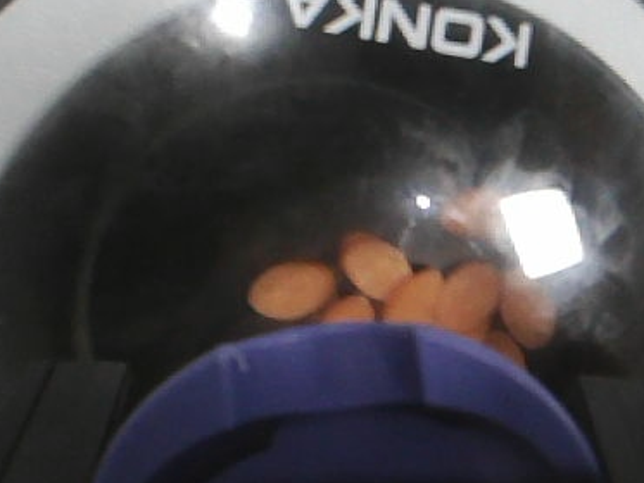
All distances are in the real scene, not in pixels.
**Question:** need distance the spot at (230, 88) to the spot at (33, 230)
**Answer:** Roughly 53 millimetres.

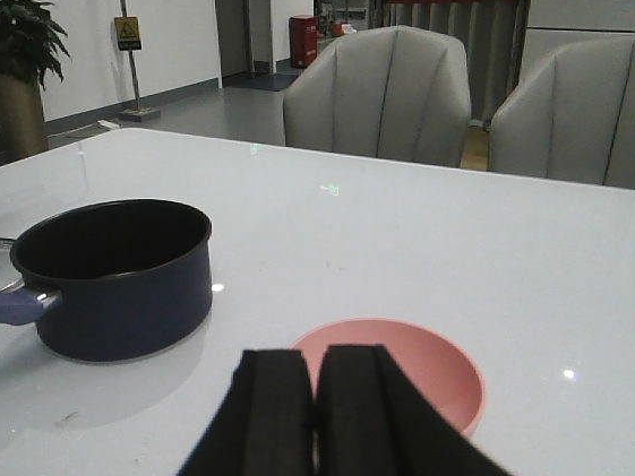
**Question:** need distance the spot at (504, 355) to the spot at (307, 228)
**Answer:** Roughly 314 millimetres.

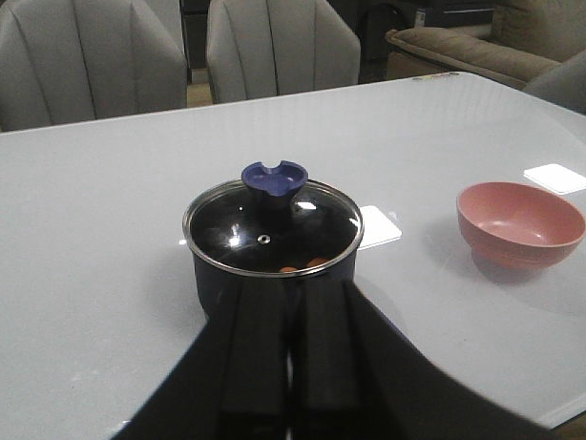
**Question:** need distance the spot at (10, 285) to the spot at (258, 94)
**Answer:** Roughly 1050 millimetres.

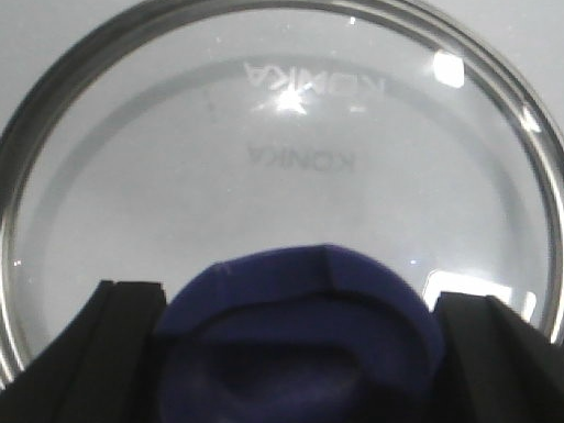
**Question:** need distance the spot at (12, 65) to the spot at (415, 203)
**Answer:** Roughly 127 millimetres.

